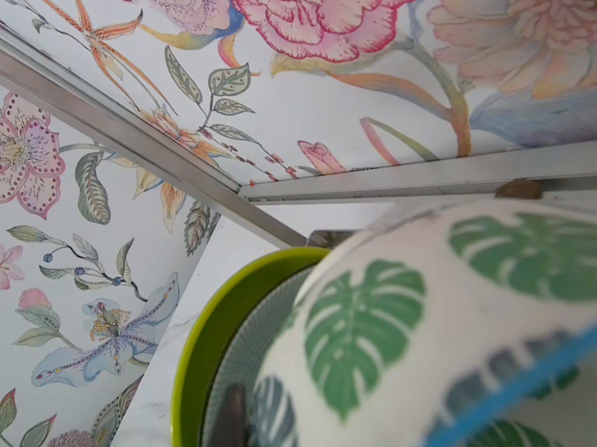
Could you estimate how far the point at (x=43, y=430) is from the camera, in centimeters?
55.9 centimeters
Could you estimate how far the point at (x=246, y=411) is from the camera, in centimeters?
8.3 centimeters
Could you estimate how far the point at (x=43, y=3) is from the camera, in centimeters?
38.1 centimeters
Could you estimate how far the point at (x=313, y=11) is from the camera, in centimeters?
24.8 centimeters
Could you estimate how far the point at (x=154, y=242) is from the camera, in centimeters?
62.7 centimeters
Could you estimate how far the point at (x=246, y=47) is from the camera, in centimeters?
31.0 centimeters
